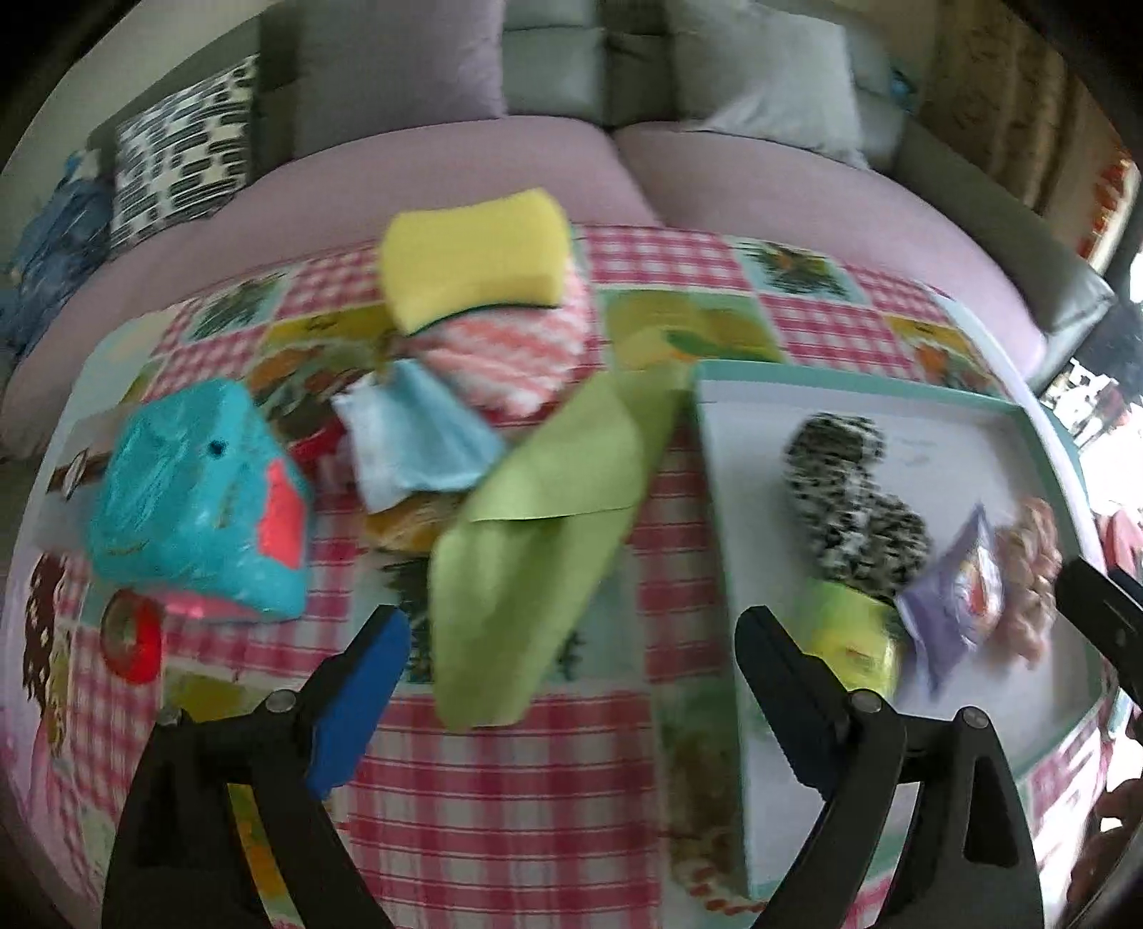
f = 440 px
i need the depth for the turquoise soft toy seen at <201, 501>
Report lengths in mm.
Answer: 101mm from the camera.
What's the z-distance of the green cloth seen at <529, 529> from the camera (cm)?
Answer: Roughly 17.5cm from the viewpoint.
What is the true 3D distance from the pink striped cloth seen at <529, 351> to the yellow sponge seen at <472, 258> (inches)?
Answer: That's roughly 2.2in.
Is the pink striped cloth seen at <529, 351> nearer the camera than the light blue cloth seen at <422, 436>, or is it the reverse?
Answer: The light blue cloth is closer.
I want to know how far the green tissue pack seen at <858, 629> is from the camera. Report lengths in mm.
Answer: Its depth is about 137mm.
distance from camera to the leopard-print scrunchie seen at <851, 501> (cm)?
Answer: 15.6cm or so.
